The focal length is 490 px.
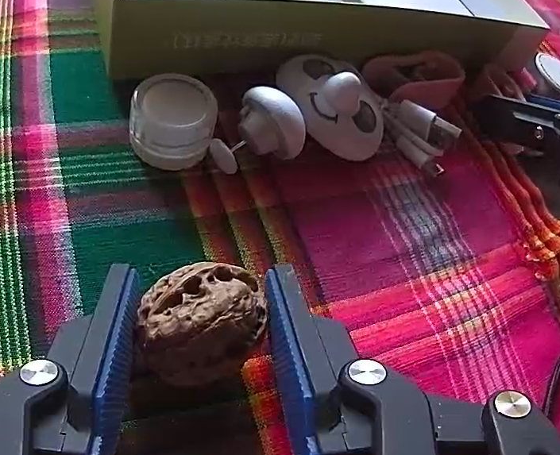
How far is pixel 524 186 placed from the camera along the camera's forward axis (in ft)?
0.679

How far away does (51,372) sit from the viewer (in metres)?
0.076

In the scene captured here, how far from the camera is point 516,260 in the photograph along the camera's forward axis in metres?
0.179

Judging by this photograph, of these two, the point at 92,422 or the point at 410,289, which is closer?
the point at 92,422

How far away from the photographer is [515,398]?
0.252 feet

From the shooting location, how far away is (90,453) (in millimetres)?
67

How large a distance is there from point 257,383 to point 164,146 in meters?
0.074

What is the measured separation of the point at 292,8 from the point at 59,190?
0.101 meters

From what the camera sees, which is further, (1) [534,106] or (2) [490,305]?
(1) [534,106]

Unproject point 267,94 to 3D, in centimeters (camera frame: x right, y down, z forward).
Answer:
(-0.3, -4.1, 14.8)

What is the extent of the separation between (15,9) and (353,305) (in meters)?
0.175

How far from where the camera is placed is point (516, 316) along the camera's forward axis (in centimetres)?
16.5

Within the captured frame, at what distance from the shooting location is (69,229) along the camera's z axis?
131 millimetres

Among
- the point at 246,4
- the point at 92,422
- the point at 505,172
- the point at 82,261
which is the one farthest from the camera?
the point at 505,172

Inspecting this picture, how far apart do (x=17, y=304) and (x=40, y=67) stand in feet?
0.305

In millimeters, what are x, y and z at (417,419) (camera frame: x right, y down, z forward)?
(23, 32, 74)

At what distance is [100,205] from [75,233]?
1.2 centimetres

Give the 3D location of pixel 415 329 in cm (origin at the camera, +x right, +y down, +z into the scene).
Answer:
(4.3, 3.3, 14.9)

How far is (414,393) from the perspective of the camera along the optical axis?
0.080 meters

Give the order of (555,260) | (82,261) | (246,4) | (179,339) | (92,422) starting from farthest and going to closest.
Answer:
(555,260), (246,4), (82,261), (179,339), (92,422)

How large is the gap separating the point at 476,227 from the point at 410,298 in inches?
1.91

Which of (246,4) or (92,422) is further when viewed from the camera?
(246,4)

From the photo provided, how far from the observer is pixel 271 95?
0.148 metres
